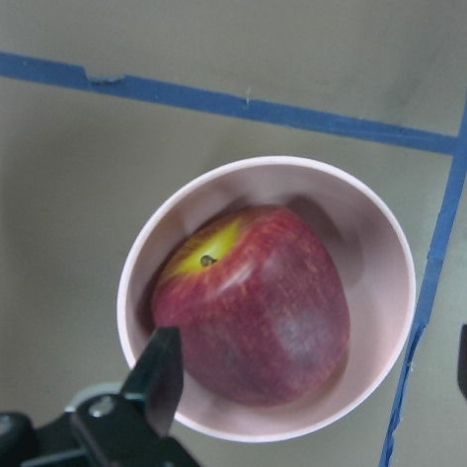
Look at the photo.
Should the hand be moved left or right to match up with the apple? left
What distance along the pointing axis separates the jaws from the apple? 0.016 metres
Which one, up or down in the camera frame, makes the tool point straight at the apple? up
